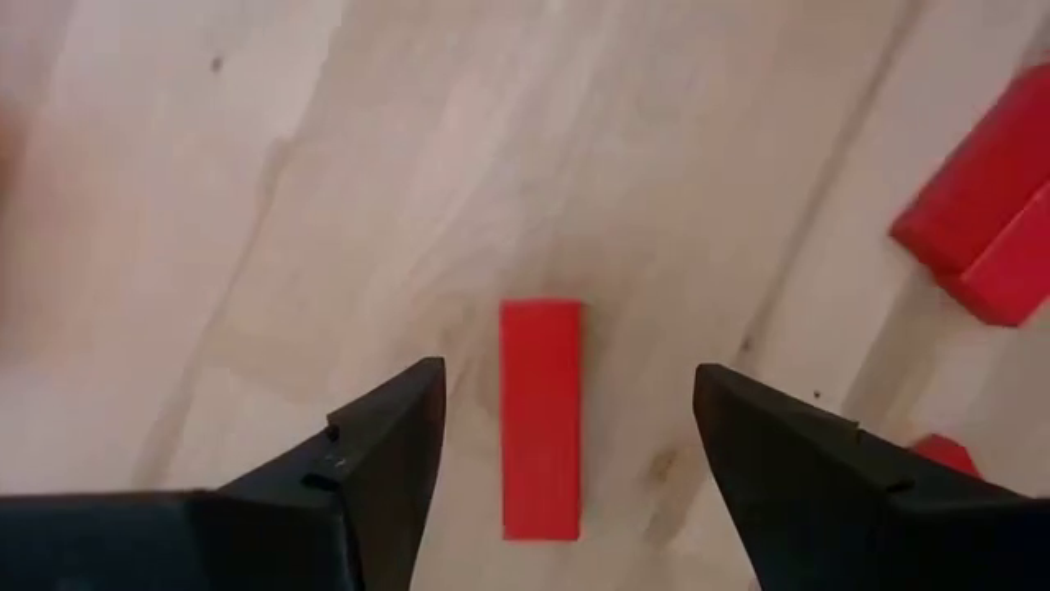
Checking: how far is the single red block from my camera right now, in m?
0.199 meters
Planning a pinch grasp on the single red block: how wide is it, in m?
0.030 meters
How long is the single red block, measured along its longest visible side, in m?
0.094 meters
